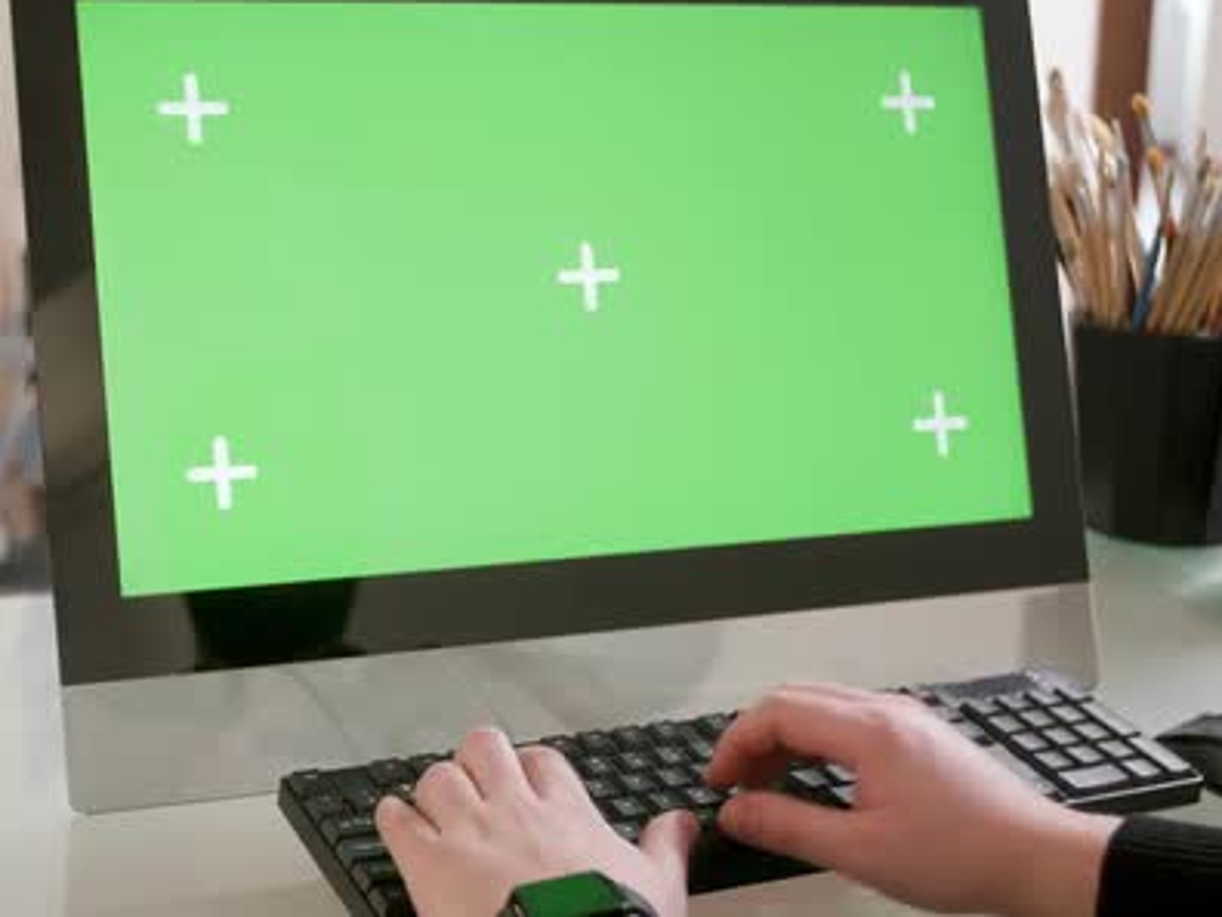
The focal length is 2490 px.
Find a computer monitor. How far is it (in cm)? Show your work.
Location: (529, 338)
Edges: (38, 356), (1056, 310)
Apparent span = √((1056 − 38)² + (356 − 310)²) = 1019 px
Physical span ≈ 48.1 cm
Distance = focal length × physical span ÷ apparent span = 2490 × 48.1 ÷ 1019 = 117.5 cm
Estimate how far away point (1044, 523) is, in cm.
125.3
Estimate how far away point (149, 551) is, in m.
1.111
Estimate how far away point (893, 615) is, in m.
1.221
